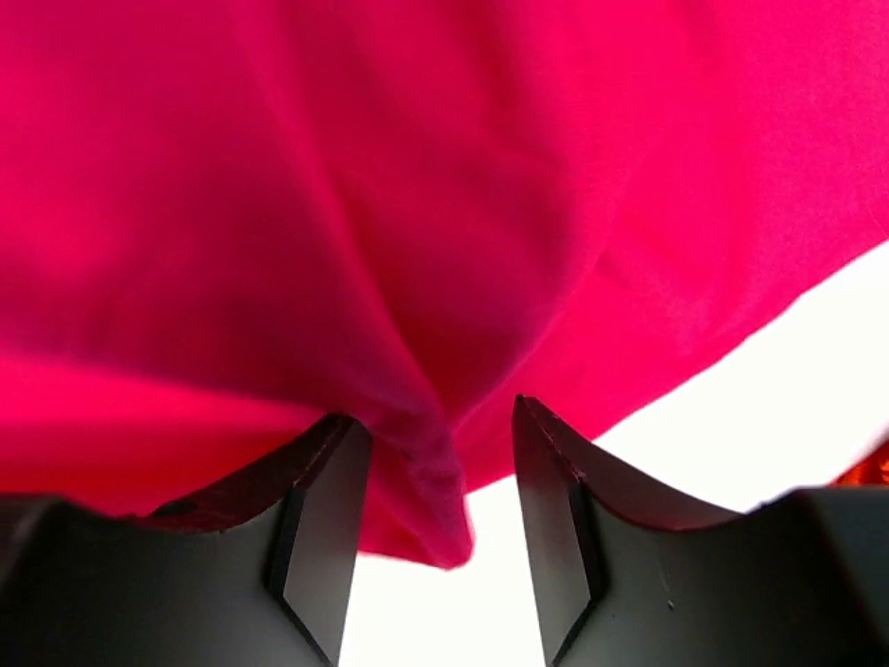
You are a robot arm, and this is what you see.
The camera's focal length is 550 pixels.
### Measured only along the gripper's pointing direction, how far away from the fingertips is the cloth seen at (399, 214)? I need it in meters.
Roughly 0.017 meters ahead of the tips.

